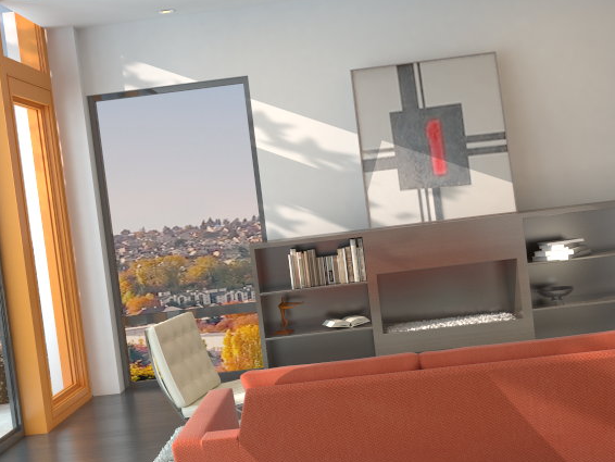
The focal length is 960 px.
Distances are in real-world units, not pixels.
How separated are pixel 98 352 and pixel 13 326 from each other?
140cm

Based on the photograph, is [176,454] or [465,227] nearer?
[176,454]

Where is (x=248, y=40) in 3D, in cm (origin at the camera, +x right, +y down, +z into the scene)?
(-50, -161, 823)

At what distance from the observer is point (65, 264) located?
805cm

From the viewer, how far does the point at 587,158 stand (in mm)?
8154

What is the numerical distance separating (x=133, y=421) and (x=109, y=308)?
1471 mm

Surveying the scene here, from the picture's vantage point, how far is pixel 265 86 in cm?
824

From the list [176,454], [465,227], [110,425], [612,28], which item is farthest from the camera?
[612,28]

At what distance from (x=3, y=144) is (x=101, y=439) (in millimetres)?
2215

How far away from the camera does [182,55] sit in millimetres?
8259

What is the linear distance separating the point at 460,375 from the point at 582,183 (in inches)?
204

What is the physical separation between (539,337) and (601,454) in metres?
4.69

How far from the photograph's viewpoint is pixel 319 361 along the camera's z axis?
814 centimetres

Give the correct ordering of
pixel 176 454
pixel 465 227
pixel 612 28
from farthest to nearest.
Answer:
pixel 612 28 → pixel 465 227 → pixel 176 454

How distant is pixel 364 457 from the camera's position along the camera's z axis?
11.4 feet

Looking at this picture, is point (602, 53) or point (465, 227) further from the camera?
point (602, 53)

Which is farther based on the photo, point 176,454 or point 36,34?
point 36,34

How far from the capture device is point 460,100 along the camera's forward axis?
7979 mm

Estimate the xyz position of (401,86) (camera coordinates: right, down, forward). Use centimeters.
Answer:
(78, -120, 803)

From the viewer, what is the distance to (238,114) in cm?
833

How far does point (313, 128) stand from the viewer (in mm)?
8235

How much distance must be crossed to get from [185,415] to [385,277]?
99.2 inches

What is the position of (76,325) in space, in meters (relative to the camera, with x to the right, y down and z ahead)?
(-1.95, 0.80, 8.07)
